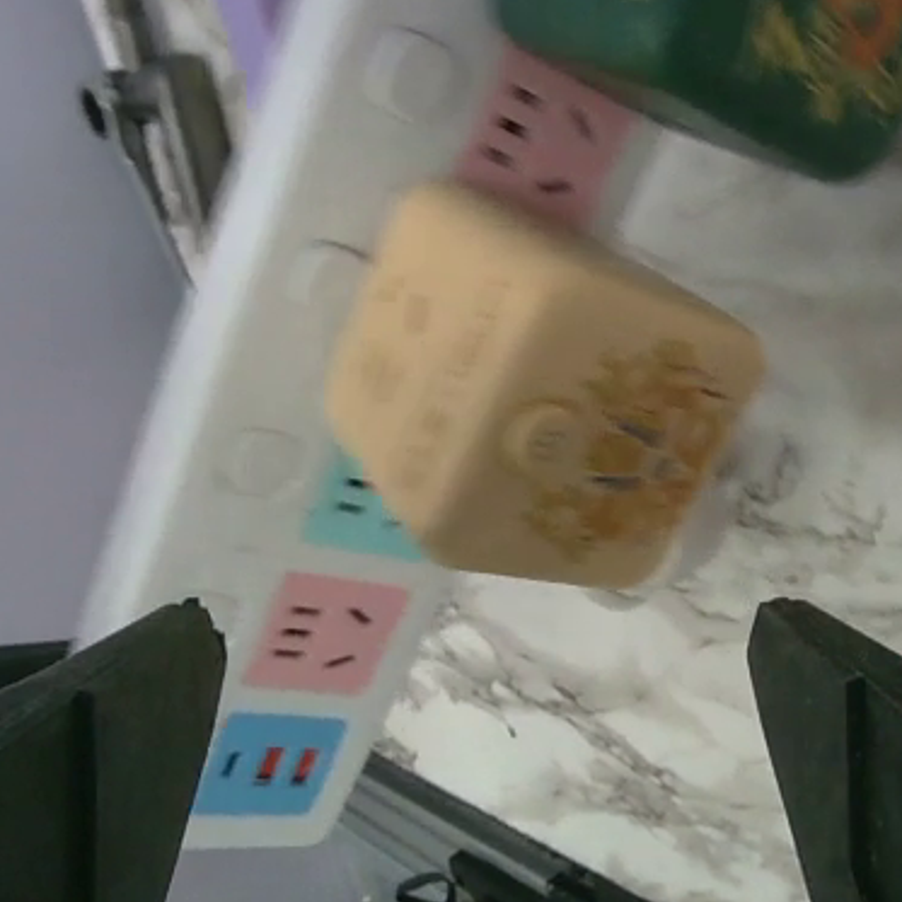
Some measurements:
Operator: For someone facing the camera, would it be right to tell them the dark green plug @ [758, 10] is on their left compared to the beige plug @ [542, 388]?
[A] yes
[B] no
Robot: [A] yes
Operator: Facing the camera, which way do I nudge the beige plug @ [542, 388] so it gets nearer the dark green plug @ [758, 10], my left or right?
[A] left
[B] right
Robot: [A] left
